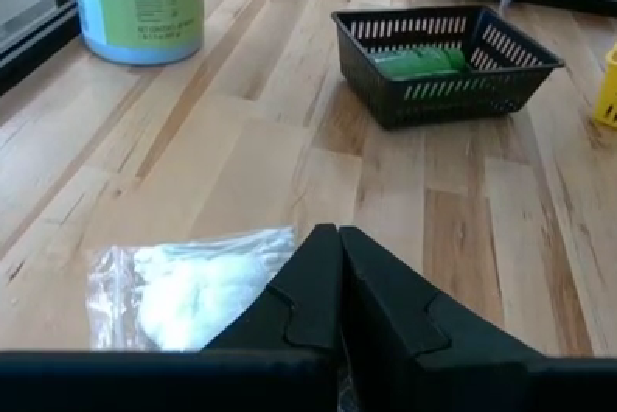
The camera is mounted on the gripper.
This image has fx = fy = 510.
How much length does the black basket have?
6.7 in

